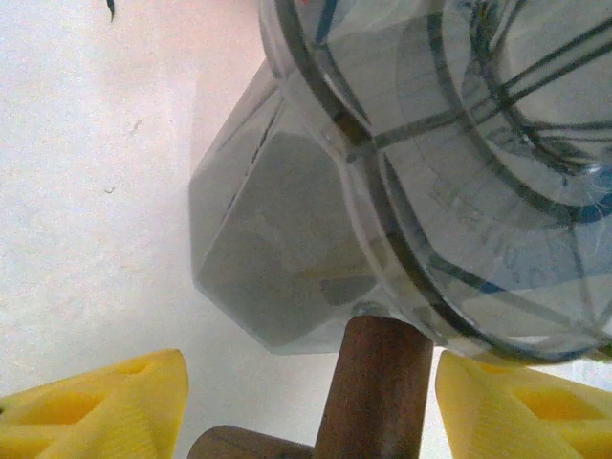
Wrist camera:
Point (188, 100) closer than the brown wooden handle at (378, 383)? no
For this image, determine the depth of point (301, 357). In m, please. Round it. about 0.14 m
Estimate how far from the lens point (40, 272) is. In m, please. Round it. about 0.11 m
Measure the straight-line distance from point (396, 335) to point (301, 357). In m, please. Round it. about 0.07 m
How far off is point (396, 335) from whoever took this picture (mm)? about 74 mm
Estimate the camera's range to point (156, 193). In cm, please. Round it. about 13 cm
